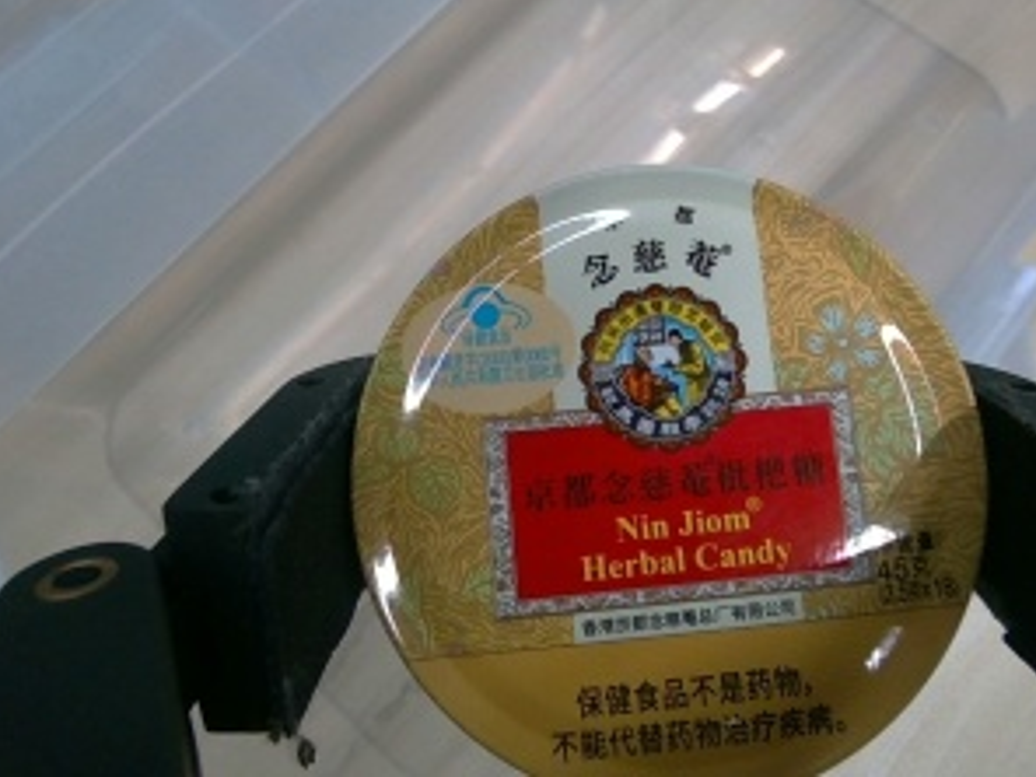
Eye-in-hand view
Q: Please state how far the red label at (635,519) has to travel left/right, up/down and forward/back, in directions relative to the camera, to get to the round tin at (666,484). Give it in metres. Positive means left and down and forward. Return JSON.
A: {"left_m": -0.003, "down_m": -0.004, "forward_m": 0.000}
Q: Is the red label too wide to fit in the gripper, which opens to 0.033 m? Return JSON.
A: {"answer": false}
